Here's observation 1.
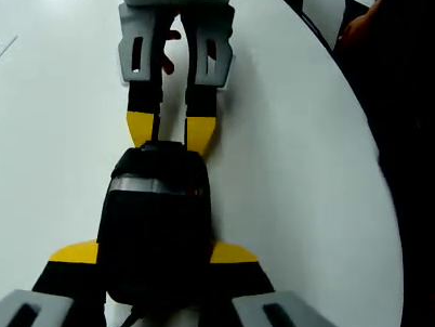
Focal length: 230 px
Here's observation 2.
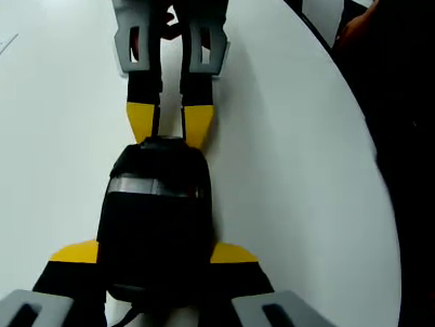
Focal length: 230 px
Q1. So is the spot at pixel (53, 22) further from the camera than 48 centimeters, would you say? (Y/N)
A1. N.

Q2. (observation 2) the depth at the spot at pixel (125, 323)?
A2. 11.4 centimeters.

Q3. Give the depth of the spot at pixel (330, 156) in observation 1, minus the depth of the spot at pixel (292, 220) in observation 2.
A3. 3.9 centimeters.

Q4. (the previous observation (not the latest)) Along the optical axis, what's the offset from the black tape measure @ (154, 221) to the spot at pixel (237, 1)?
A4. 31.5 centimeters.

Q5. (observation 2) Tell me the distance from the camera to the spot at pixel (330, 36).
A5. 157.9 centimeters.

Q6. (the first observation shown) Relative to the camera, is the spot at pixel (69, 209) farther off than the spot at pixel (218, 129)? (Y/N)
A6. N.

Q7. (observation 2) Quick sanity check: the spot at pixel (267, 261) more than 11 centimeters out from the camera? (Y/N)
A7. Y.

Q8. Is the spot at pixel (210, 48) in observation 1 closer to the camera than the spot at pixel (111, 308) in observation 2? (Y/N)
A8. N.

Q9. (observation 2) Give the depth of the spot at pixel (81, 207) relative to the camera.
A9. 14.7 centimeters.

